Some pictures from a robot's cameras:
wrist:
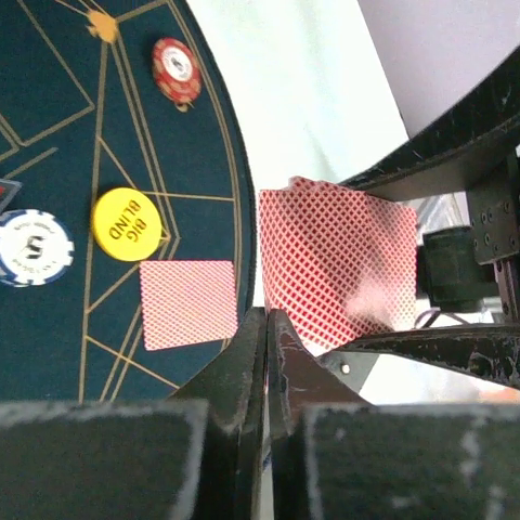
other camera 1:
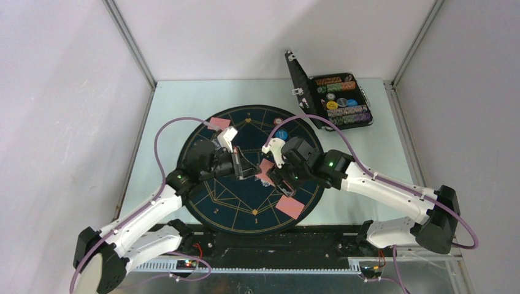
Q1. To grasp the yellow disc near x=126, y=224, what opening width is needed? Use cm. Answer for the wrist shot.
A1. 5.1 centimetres.

